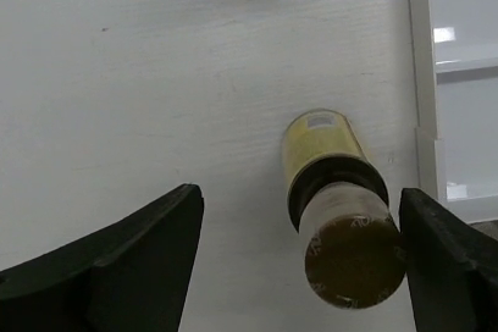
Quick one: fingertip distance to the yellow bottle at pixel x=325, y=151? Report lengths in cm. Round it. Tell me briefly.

3 centimetres away.

